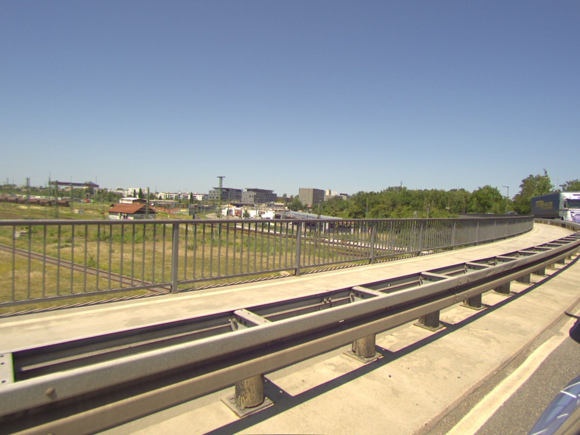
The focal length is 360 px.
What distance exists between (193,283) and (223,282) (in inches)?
131

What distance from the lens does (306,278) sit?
4578 centimetres

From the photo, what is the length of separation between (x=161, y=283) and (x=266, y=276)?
41.5 feet

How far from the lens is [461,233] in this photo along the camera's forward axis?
1185cm

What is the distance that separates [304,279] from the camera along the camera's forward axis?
45.4 metres

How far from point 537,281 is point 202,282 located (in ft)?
121

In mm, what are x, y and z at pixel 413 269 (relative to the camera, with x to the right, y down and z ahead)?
(2588, 1052, 7610)

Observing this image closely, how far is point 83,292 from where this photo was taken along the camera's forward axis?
34.3 m

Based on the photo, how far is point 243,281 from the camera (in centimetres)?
4109

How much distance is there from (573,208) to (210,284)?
4305 centimetres

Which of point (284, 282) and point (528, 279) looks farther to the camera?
point (284, 282)

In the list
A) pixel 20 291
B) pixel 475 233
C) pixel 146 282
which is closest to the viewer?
pixel 475 233

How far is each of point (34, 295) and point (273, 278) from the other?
80.4 ft

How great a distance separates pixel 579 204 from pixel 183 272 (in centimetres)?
4822

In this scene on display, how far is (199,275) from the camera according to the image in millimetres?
44035

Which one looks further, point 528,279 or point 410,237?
point 410,237

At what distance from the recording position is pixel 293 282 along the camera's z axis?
43.4 meters

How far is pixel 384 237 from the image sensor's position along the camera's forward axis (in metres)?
8.39

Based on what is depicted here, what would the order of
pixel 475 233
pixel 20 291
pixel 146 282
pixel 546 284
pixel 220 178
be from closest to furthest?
pixel 546 284, pixel 475 233, pixel 20 291, pixel 146 282, pixel 220 178

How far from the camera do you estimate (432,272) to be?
7.44 metres

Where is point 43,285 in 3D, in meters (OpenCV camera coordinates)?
(-25.07, 6.64, 36.15)

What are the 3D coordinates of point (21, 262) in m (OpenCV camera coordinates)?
(-36.14, 5.85, 47.70)
